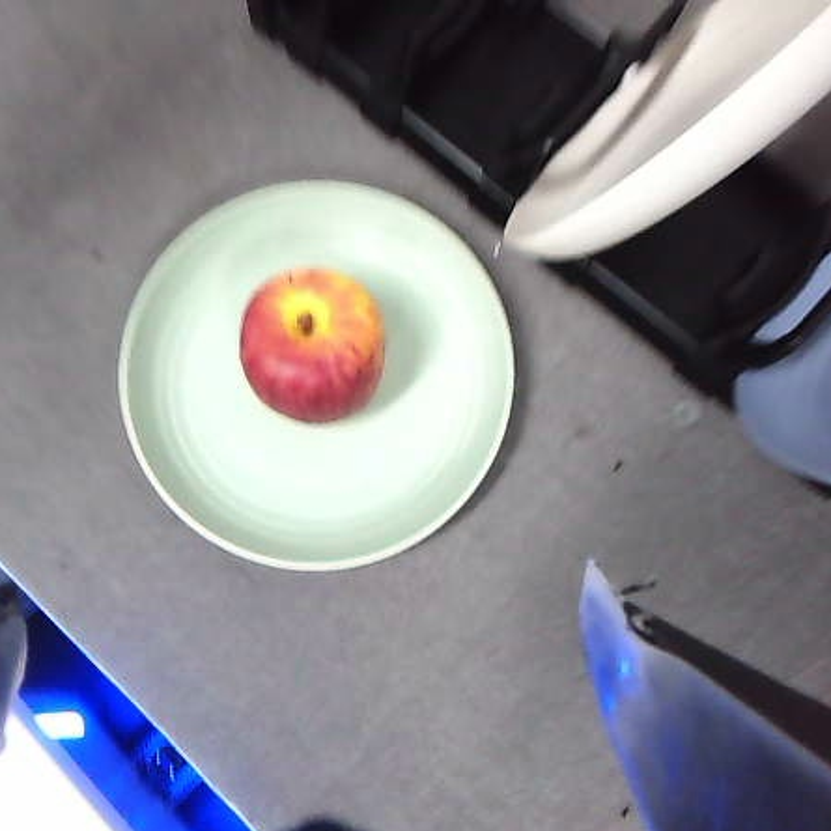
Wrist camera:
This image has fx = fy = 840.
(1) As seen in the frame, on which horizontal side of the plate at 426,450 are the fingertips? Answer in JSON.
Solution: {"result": "left"}
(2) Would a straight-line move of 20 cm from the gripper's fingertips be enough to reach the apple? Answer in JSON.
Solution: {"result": false}
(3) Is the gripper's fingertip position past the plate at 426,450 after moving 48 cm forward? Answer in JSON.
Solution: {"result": true}
